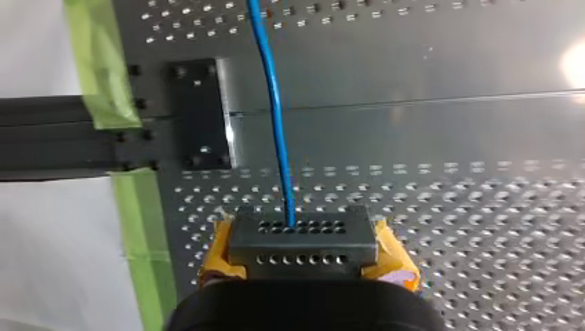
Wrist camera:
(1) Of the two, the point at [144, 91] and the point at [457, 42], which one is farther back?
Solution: the point at [144, 91]
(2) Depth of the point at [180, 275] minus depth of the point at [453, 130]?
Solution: 10.0 cm
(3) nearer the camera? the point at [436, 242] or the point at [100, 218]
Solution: the point at [436, 242]
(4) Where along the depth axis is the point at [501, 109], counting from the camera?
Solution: 32.2 cm
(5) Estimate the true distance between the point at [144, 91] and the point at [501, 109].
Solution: 30.8 cm
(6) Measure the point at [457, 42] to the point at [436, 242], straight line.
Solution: 16.5 cm
